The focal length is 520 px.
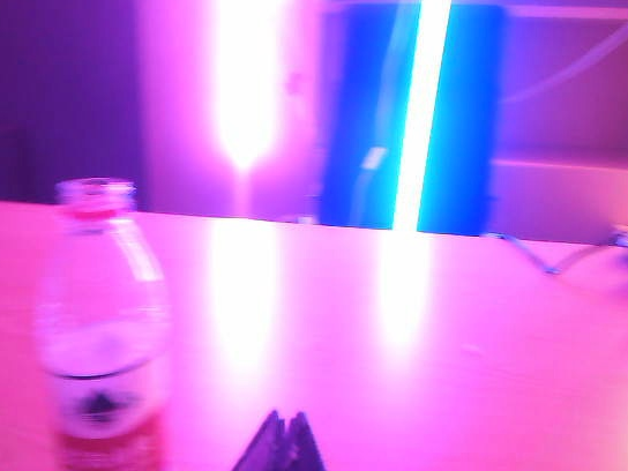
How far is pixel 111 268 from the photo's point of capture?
0.303m

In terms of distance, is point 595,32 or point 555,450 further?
point 595,32

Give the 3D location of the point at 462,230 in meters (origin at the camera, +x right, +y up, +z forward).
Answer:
(0.368, 0.013, 1.287)

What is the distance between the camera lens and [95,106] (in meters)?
2.119

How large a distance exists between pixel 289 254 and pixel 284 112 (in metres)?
0.789

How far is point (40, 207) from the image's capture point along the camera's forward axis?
1026 millimetres

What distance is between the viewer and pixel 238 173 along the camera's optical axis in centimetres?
158.4

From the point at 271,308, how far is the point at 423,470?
11.57 inches

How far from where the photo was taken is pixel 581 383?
0.504m

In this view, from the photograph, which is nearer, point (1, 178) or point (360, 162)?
point (360, 162)

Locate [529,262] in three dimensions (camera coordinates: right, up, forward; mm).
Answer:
(336, -42, 807)

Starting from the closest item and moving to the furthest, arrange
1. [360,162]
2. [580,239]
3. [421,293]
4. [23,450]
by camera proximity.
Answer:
[23,450], [421,293], [360,162], [580,239]

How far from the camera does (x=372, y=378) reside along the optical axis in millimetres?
510

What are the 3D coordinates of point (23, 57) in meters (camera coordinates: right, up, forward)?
(-1.147, 0.707, 2.133)

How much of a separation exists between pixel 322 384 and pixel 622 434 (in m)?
0.262

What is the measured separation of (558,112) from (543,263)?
104.2 cm

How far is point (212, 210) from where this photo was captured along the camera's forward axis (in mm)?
1640

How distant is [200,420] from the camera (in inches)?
17.78

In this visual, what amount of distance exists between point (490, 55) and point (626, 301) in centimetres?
72.5

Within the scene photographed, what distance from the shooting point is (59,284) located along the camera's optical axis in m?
0.302

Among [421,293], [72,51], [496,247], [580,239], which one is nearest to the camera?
[421,293]

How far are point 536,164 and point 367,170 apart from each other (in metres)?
0.508

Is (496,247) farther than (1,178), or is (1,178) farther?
(1,178)
